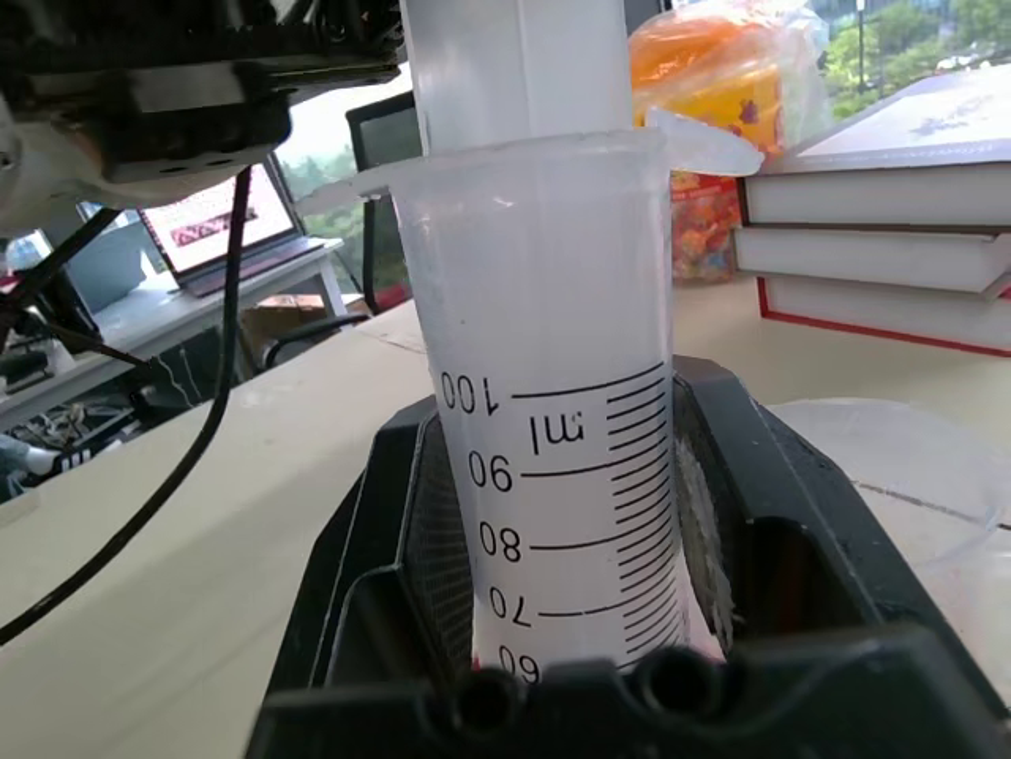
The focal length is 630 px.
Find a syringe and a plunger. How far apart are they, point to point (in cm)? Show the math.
Syringe: at (556, 443), depth ~ 7.5 cm
Plunger: at (515, 62), depth ~ 6.9 cm
Difference in the image plane ~ 4.3 cm
Depth difference = 7.5 - 6.9 = 0.6 cm
Total distance = sqrt(difference in the image plane**2 + depth difference**2) = sqrt(4.3**2 + 0.6**2) = 4.3 cm
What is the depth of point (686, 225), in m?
0.459
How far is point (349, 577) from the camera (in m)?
0.062
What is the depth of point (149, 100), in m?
0.116
